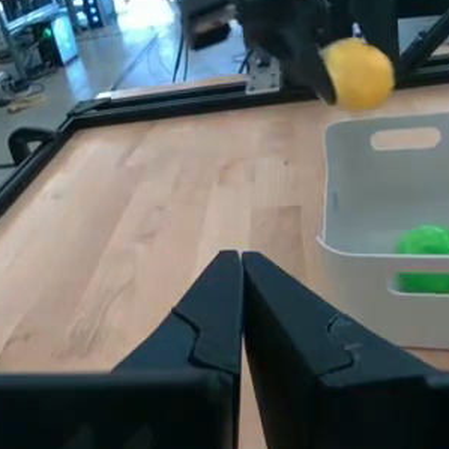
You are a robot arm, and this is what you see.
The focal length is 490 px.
### For my lab report, what is the width of the yellow fruit?
36 millimeters

### What's the 3D distance the green toy ball at (430,239) to the yellow fruit at (356,62)?
128 millimeters

### Depth to the green toy ball, please.
321 millimeters

